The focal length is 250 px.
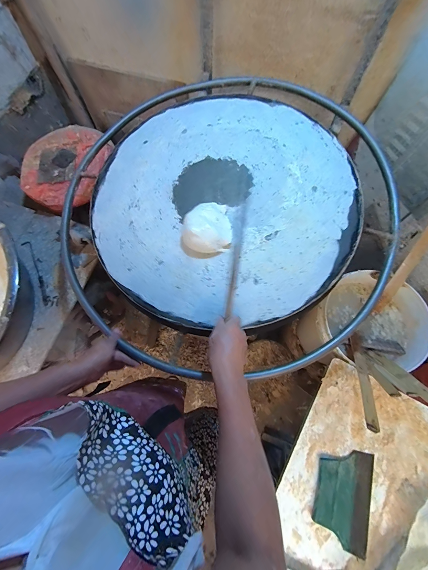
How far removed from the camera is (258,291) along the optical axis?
1.719ft

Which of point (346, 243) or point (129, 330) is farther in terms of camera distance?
point (129, 330)

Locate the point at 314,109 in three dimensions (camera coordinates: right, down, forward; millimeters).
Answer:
(336, -587, 824)

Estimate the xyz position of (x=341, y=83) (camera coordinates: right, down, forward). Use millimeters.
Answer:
(383, -606, 742)

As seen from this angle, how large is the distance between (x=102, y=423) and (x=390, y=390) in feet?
1.98

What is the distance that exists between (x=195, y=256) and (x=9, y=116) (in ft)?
3.15

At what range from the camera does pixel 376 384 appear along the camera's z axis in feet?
2.04

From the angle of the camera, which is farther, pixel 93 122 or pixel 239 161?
pixel 93 122

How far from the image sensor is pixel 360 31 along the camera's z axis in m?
0.62

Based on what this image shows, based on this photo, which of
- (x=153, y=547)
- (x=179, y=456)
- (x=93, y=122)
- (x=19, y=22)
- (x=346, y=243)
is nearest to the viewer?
(x=153, y=547)

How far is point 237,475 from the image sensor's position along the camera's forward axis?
11.91 inches

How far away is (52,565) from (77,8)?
1.34m

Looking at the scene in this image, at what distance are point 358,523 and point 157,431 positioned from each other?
0.52 meters

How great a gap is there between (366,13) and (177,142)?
54.5 centimetres

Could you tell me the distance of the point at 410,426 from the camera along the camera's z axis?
1.969 ft

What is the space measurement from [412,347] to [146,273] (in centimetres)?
73.8

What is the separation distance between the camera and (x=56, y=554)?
0.17 meters

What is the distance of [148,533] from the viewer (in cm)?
20.3

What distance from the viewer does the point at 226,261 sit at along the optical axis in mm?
542

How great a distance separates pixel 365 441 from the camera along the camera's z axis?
59.0 cm

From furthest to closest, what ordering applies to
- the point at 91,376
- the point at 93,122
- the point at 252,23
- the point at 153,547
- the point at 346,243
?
the point at 93,122 → the point at 252,23 → the point at 346,243 → the point at 91,376 → the point at 153,547

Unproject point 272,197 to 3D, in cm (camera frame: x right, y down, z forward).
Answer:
(13.7, -20.6, 58.1)

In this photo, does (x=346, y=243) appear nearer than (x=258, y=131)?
Yes
